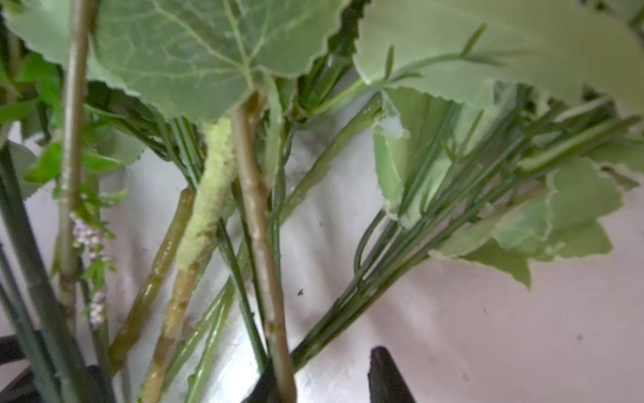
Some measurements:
Prompt: Estimate, in the real 3D scene, the distance from point (430,306) to point (328,251).
1) 7.6 centimeters 2) 4.4 centimeters 3) 13.0 centimeters
Response: 2

Prompt: Would you say point (157,237) sits under 7 centimeters away from the camera?
1) Yes 2) No
Response: 2

Prompt: quick check: point (430,306) or point (65,210) closer to cam?
1) point (430,306) 2) point (65,210)
Response: 2

